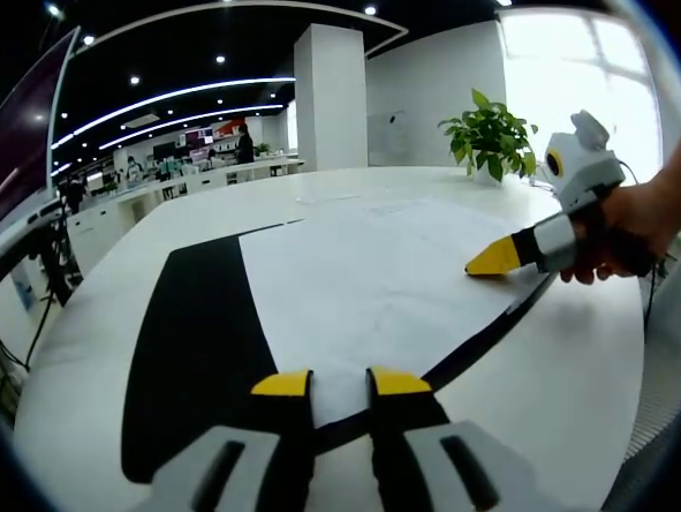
**What's the 3D distance the surface at (523, 398) to the surface at (152, 200) (mm)? Just the number.**
3703

**does the camera sit more than 2000 millimeters from the surface at (380, 68)**
yes

**Find the real distance, not the image one, between the surface at (401, 340) and the surface at (167, 407). Answer in mm. Just the number.**
148

**How far is the surface at (167, 407) from where the picture was taken (mm)? Just the number.**
91

**Which has the lower depth value, the surface at (523, 398) or the surface at (152, 200)?**
surface at (523, 398)

**Find the real distance, not the image one, between the surface at (380, 68) and the surface at (277, 326). Answer in mm. Just the number.**
4269

